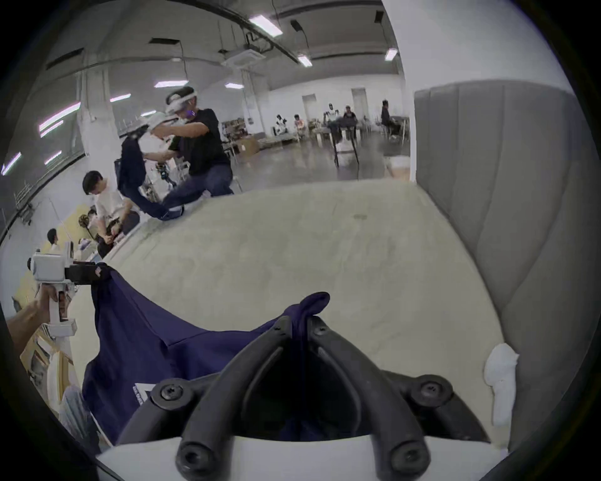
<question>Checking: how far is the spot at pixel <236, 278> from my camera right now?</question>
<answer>0.389 m, roughly.</answer>
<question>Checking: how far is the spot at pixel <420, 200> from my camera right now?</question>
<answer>0.510 m, roughly.</answer>
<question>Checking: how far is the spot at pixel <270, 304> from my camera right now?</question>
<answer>0.319 m, roughly.</answer>
